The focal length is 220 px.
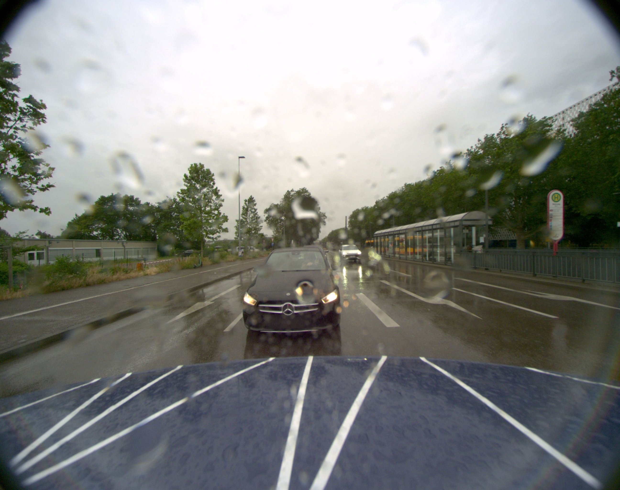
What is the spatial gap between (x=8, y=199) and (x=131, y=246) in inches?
1992

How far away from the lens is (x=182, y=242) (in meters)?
57.0

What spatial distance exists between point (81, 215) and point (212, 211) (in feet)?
214

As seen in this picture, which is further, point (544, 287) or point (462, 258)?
point (462, 258)

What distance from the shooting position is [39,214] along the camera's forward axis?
25.9 ft

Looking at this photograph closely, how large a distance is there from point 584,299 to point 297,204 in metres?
55.9

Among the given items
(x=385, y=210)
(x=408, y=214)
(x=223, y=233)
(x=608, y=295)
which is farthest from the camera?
(x=385, y=210)

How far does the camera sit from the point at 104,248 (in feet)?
136

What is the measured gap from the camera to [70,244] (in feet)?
117

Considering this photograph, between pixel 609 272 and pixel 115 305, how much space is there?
46.4 feet

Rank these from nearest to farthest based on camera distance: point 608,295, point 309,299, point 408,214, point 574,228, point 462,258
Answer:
point 309,299, point 608,295, point 462,258, point 574,228, point 408,214

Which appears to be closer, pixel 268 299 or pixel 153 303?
pixel 268 299

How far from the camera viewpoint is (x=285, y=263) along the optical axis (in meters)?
6.01

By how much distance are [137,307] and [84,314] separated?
103 cm

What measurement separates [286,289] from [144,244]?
61.2 meters

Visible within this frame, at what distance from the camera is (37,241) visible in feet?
102

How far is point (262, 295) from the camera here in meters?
3.73

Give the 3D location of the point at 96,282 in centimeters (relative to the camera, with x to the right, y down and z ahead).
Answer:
(-860, 139, 873)

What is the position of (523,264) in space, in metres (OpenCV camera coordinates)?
(8.31, 0.65, 8.54)

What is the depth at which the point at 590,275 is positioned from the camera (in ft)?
21.3

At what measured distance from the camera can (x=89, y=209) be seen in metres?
57.5

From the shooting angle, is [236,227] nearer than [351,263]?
No

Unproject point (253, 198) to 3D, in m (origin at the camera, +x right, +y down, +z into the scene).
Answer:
(-8.12, -6.93, 30.87)
